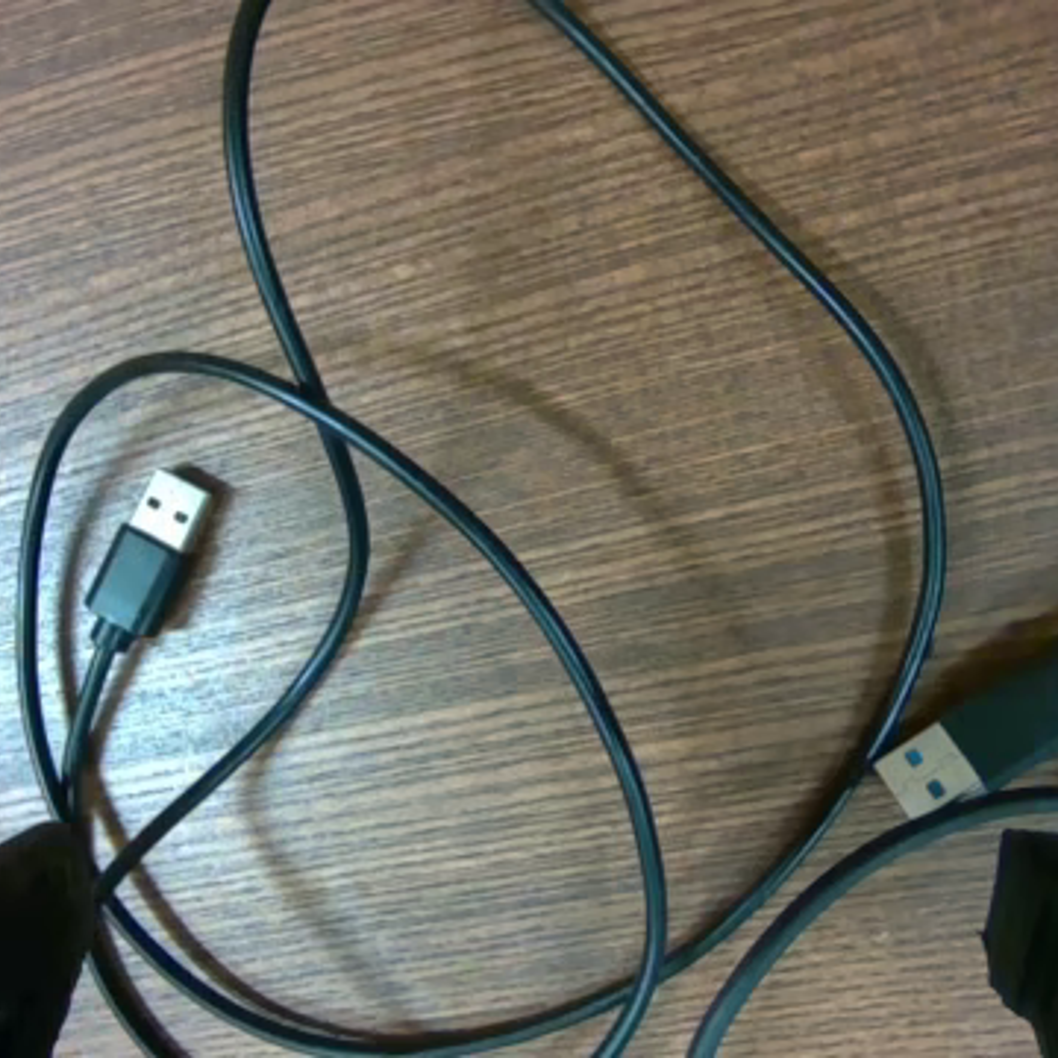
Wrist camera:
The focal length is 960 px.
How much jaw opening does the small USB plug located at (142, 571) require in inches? Around 0.6 in, I'd say.
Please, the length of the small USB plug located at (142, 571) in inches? Looks like 1.2 in.
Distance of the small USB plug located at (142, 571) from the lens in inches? It's about 7.0 in away.
